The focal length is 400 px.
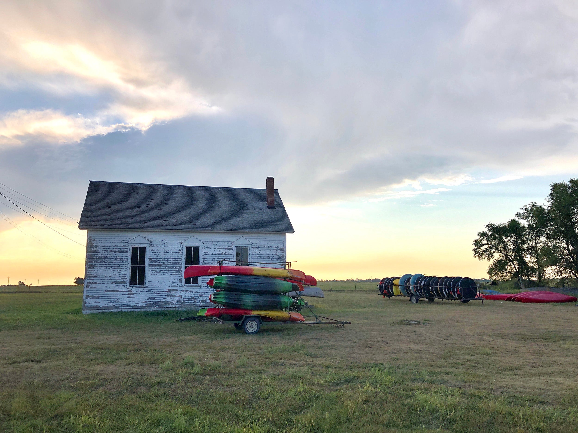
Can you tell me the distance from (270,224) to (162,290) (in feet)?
23.1

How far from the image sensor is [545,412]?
19.3 feet

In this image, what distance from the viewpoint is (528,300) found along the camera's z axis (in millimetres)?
30594

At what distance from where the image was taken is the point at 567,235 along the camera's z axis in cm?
3688

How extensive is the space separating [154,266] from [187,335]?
925cm

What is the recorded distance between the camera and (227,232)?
22.8 meters

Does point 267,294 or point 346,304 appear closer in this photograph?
point 267,294

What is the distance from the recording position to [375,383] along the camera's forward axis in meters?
7.25

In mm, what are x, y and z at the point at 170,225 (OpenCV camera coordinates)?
(-6631, 529, 22172)

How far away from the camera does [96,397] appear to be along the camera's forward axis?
21.2 feet

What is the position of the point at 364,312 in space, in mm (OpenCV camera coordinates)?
(4164, 5261, 21766)

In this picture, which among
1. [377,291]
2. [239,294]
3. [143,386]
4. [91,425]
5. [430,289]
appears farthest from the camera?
[377,291]

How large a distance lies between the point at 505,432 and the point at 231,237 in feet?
61.9

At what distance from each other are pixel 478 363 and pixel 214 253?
52.9 feet

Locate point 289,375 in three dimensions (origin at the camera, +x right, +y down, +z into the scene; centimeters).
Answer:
(1, 314, 784)

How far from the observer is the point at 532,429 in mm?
5328

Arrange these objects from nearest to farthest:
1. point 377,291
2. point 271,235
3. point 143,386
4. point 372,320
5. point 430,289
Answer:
point 143,386, point 372,320, point 271,235, point 430,289, point 377,291

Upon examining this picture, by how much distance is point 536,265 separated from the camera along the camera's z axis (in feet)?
145

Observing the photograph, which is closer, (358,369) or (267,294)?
(358,369)

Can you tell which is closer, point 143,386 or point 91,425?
point 91,425

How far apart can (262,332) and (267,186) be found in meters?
12.8

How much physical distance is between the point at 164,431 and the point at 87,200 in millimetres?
20419

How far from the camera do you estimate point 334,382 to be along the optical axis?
24.3ft
